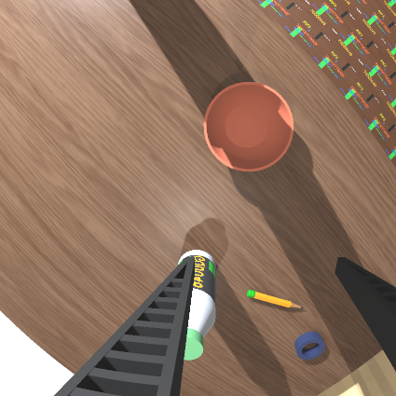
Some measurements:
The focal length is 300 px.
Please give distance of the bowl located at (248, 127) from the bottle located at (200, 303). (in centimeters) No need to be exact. 21 cm
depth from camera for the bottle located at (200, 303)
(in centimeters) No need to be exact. 28 cm
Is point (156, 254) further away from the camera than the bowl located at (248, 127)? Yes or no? Yes
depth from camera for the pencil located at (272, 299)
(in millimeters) 397 mm
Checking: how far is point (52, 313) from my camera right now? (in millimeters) 445 mm
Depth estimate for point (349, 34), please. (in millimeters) 964 mm
